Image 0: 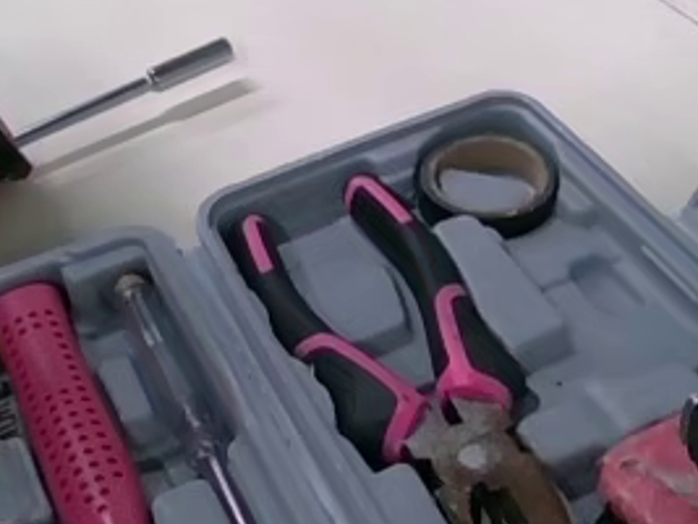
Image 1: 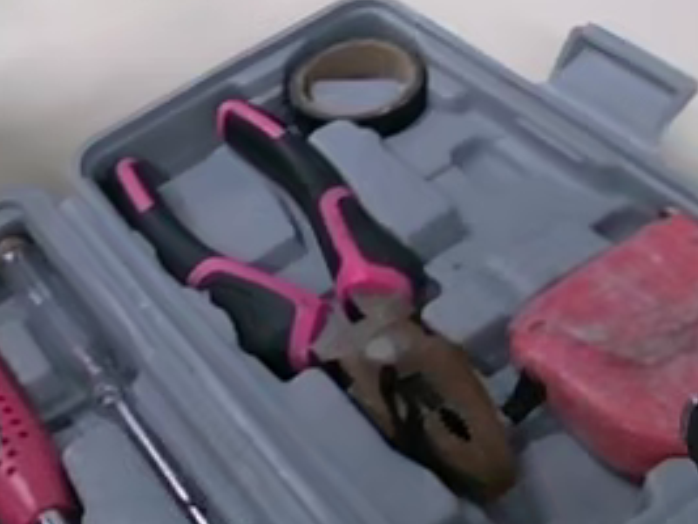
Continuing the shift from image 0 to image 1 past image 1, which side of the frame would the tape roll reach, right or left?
left

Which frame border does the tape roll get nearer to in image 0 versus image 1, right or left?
right

